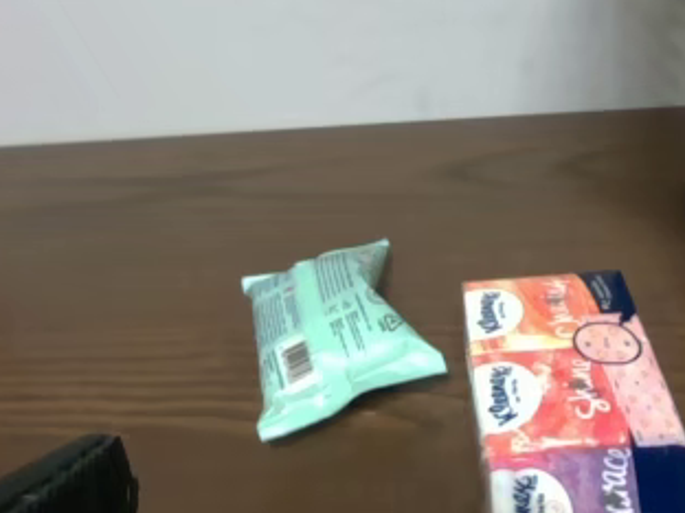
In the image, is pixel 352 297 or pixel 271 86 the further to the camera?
pixel 271 86

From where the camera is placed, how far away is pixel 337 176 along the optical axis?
0.552 metres

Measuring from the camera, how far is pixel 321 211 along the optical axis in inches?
20.18

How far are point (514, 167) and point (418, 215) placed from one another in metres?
0.094

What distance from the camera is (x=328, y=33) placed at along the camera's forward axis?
0.589 metres

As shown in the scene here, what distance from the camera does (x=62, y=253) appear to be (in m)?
0.518

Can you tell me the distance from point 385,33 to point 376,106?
0.212 ft

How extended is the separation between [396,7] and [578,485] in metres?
0.443

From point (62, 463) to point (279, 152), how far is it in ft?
1.734

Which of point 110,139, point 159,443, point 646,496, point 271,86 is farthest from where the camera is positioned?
point 110,139

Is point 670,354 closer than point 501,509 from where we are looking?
No

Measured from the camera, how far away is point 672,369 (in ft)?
1.074

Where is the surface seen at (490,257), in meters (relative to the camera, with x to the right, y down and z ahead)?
(0.091, 0.001, 0.432)

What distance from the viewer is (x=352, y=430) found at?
334mm

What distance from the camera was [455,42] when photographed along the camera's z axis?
1.882ft

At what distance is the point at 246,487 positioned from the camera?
320 millimetres

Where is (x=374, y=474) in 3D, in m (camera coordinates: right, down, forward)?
(0.015, 0.093, 0.311)

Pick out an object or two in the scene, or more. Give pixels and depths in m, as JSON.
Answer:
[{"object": "Kleenex tissue pack", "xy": [585, 446], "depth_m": 0.231}]
